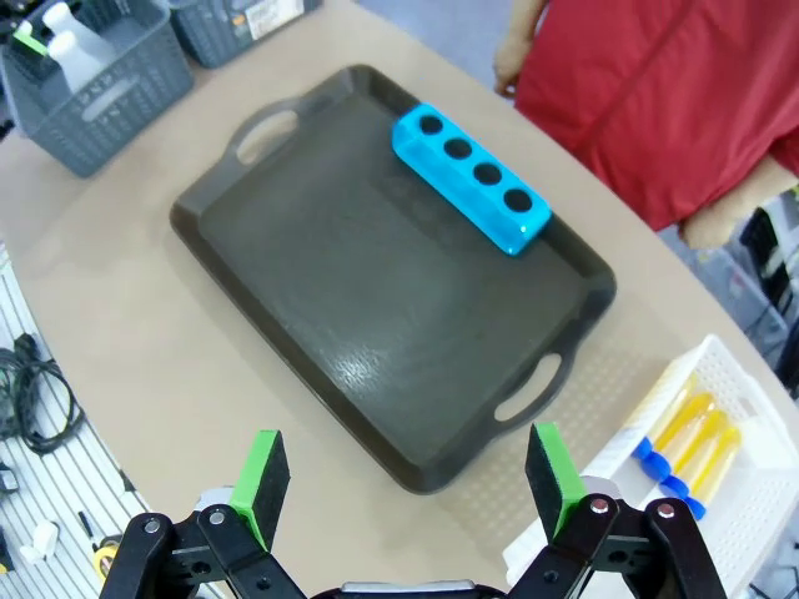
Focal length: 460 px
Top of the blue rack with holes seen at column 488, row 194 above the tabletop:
6.3 cm
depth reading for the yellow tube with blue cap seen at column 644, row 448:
36.9 cm
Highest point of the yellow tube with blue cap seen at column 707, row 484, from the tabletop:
3.7 cm
